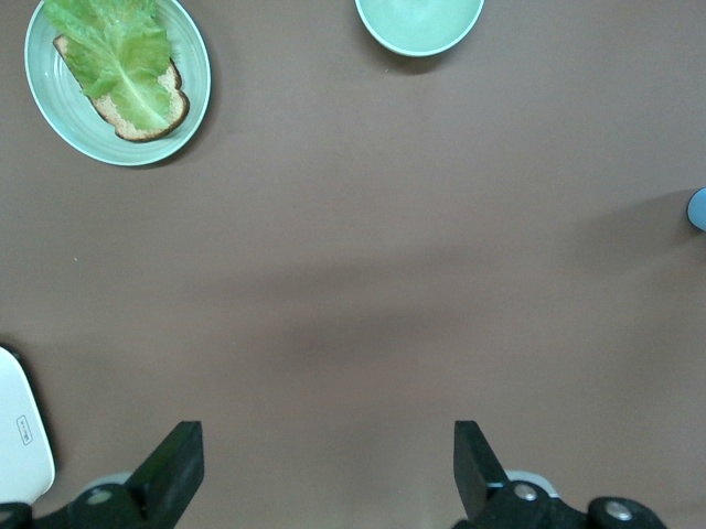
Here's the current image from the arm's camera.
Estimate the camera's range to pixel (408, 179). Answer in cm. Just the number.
52
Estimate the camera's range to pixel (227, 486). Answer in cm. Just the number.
62
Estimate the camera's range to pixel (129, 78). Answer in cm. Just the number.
46
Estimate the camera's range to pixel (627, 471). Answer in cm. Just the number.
62
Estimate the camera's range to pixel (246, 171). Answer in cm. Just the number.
52
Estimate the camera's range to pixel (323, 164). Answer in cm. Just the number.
52
